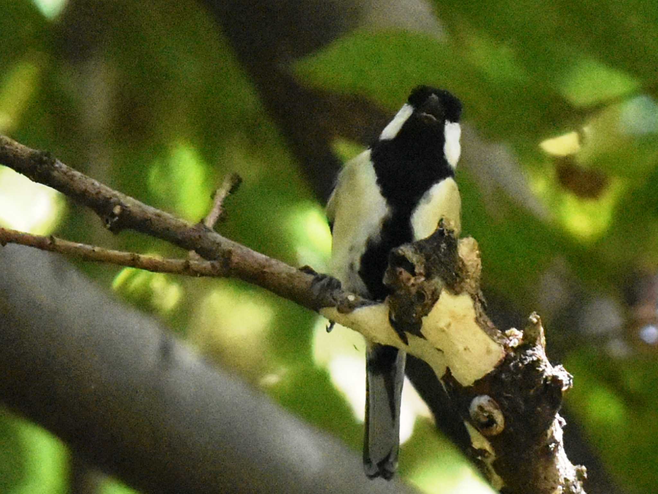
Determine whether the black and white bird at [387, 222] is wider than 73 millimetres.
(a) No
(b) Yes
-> a
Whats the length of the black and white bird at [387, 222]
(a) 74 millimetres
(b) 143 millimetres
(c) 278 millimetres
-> b
